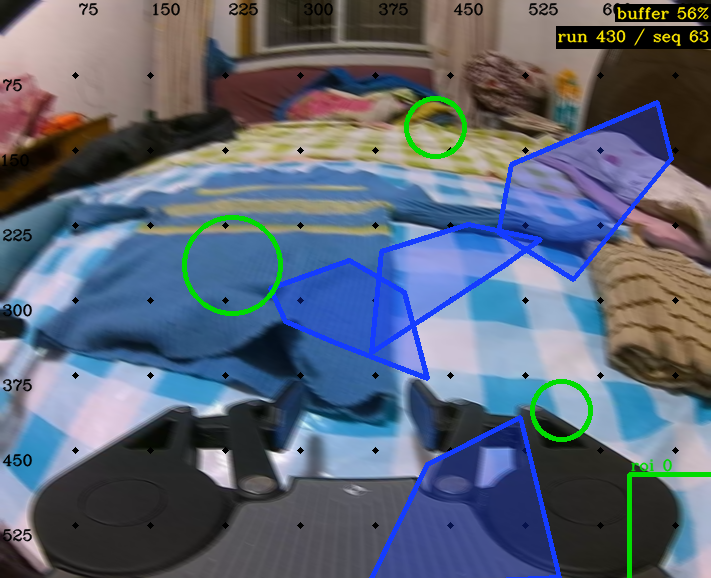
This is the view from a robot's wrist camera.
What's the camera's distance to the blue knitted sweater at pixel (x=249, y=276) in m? 0.295 m.
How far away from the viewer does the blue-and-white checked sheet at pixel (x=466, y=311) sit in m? 0.273 m.
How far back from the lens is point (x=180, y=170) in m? 0.666 m.
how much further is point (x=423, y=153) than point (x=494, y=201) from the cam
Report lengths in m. 0.242 m.
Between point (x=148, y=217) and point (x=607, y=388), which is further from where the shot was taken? Point (x=148, y=217).
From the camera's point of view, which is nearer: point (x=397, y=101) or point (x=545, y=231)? Point (x=545, y=231).
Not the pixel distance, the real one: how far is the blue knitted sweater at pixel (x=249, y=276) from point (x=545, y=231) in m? 0.355 m.
